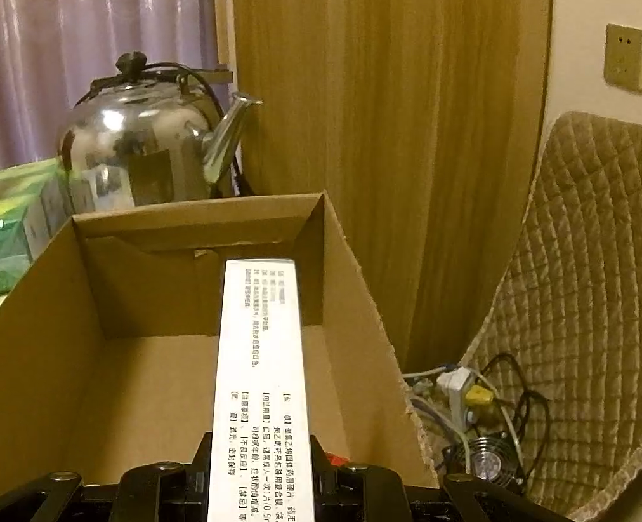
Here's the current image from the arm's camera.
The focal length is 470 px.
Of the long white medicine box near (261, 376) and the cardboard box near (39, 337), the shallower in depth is the long white medicine box.
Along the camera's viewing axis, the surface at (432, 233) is 79.3 cm out.
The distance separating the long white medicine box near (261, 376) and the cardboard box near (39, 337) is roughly 23.6 cm.
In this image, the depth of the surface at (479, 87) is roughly 68.5 cm.
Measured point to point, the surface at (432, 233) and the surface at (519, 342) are 23.0 cm apart.
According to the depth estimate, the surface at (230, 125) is 49.2 cm from the camera.
